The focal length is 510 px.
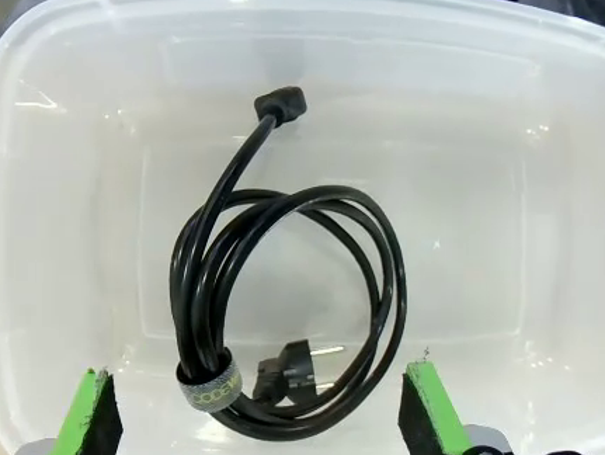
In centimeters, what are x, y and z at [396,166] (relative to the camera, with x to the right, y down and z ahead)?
(5.7, -3.7, 30.0)

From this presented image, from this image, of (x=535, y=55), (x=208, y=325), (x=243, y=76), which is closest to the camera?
(x=208, y=325)

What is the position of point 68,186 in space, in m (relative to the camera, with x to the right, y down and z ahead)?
(-0.125, -0.023, 0.251)

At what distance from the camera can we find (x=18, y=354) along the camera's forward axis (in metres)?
0.193

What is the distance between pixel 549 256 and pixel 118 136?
0.919 feet

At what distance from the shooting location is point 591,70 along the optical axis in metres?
0.226

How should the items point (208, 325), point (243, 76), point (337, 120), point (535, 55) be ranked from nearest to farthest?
point (208, 325), point (535, 55), point (243, 76), point (337, 120)

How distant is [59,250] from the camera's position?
238mm

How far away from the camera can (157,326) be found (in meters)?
0.288

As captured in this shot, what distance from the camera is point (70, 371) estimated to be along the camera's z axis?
0.239 meters

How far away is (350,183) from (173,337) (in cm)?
13.9

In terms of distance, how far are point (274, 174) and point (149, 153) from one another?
0.074 metres

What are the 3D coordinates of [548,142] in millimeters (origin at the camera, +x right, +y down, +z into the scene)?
(160, -55, 301)

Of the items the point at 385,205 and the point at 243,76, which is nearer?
the point at 243,76

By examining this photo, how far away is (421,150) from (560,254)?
0.115m

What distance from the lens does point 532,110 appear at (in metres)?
0.294

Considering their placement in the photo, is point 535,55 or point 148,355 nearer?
point 535,55

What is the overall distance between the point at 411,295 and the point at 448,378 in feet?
0.194

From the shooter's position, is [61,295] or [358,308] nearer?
[61,295]

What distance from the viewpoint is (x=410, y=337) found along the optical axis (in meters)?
0.303

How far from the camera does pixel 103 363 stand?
0.284 metres

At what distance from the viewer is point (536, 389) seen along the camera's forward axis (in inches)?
11.34

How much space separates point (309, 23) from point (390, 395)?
0.217 metres
